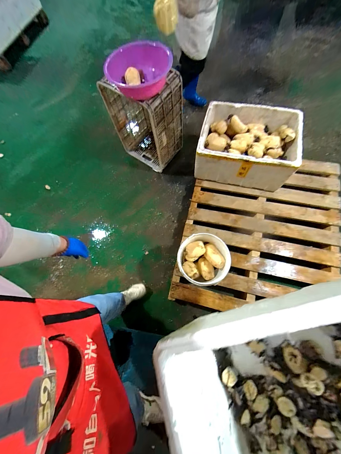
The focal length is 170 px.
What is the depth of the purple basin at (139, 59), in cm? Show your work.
Edges: (103, 66), (172, 66)
True size ≈ 36.7 cm
Size in pixels = 172 − 103 = 69 px
Distance = focal length × true size ÷ size in pixels = 170 × 36.7 ÷ 69 = 90.4 cm
